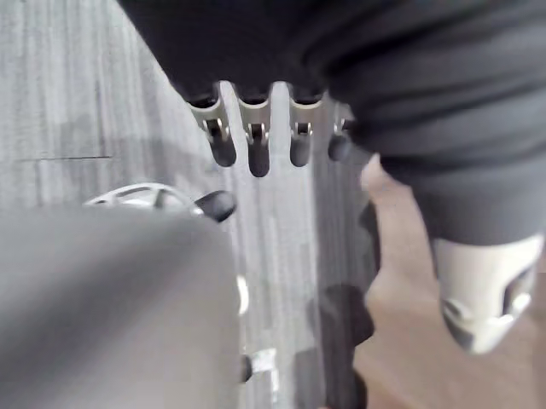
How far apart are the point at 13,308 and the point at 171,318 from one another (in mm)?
58

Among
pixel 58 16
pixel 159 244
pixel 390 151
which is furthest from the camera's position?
pixel 58 16

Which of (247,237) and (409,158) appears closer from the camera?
(409,158)

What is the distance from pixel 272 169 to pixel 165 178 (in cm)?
24.1

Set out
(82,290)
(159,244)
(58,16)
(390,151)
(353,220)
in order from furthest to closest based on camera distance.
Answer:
(353,220) → (58,16) → (159,244) → (82,290) → (390,151)

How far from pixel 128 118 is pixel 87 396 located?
0.56 metres

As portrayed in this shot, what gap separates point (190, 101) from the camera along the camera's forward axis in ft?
0.36

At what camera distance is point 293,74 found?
73mm

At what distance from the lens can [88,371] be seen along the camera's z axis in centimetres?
9.1

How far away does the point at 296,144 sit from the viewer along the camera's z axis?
16.4 centimetres

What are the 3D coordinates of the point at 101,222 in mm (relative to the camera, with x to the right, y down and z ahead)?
(-106, 6, 152)

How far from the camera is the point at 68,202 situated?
503 millimetres

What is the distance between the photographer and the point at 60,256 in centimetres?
12.1

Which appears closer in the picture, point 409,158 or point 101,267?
point 409,158

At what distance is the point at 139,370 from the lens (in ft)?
0.34

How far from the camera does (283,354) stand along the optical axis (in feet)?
2.29

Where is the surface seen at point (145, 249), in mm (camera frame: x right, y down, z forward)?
(-77, 21, 146)

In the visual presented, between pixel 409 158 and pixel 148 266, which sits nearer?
pixel 409 158

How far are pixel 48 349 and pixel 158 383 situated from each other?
0.04m

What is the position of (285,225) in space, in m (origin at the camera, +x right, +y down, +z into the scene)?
(0.012, 0.034, 0.660)

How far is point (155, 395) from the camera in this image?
0.10m

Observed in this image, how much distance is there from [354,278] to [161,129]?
0.62m

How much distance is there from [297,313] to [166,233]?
0.60 m
